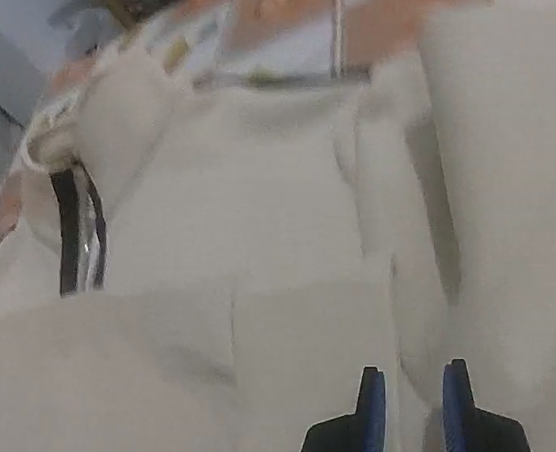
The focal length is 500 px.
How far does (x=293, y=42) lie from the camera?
31.5 cm

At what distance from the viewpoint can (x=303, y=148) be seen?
0.242 metres

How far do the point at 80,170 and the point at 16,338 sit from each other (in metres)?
0.118

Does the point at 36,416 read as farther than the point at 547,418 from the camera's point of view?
Yes

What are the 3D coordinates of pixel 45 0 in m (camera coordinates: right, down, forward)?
(-0.946, -0.850, 1.633)

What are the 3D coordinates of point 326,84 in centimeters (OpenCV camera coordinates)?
(2.5, -7.9, 27.1)

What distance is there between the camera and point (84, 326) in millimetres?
255

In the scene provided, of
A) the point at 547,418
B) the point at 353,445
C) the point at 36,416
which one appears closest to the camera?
the point at 353,445

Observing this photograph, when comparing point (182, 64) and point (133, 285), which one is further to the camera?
point (182, 64)

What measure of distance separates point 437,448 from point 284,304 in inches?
3.25

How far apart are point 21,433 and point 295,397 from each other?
203 millimetres

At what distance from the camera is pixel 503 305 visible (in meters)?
0.129

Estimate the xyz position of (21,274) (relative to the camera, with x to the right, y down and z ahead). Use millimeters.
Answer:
(-197, 31, 339)

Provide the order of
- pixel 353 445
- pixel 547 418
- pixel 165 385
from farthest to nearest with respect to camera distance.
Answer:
pixel 165 385, pixel 547 418, pixel 353 445

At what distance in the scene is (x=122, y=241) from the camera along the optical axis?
28.0 centimetres

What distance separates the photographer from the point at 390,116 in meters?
0.221

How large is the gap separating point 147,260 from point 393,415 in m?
0.163

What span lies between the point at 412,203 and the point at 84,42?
184.1 cm

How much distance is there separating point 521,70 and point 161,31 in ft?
1.319

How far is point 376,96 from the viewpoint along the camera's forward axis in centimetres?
23.6

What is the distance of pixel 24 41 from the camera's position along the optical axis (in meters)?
1.532

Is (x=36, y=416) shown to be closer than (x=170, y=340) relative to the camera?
No

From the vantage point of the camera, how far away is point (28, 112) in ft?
5.681
